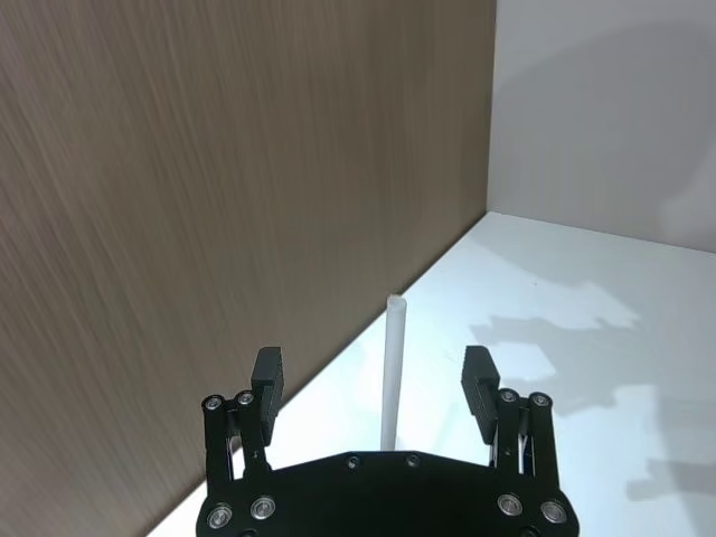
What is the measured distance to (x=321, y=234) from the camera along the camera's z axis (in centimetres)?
40.4

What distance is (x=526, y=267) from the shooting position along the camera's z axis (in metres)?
0.58

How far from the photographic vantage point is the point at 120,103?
0.24 metres

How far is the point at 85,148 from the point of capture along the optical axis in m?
0.23

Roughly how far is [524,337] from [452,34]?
0.35 meters

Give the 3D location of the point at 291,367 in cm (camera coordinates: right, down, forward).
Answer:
(-6.2, 9.2, 41.8)

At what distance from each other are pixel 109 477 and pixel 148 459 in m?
0.03

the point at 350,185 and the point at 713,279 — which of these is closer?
the point at 350,185

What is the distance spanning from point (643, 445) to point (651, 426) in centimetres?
2.3

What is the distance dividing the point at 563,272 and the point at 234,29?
470 mm

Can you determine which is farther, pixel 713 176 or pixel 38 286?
pixel 713 176

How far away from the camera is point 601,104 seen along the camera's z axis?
22.10 inches

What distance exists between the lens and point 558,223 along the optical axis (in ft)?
2.21

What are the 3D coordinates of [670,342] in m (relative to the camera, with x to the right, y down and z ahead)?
(0.316, 0.072, 0.438)

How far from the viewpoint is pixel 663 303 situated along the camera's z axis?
492 millimetres

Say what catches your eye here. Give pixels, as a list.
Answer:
- straw (393,369)

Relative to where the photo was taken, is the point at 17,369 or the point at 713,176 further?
the point at 713,176

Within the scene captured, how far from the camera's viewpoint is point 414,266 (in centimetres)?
57.5
